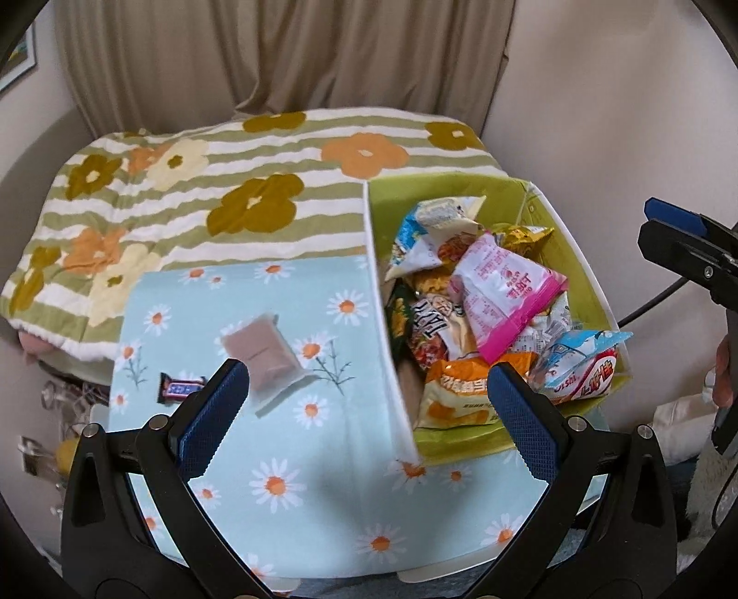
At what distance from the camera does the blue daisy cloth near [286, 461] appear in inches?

10.0

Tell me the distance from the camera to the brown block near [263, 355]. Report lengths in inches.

11.4

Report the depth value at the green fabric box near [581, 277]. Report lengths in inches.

10.8

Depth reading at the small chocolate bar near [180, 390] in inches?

10.5

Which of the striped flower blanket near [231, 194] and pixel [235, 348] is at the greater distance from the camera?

striped flower blanket near [231, 194]

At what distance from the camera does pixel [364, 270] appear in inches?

16.1

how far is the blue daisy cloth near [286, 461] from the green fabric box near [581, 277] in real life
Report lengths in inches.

15.9

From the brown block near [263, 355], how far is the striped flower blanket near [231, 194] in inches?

25.5

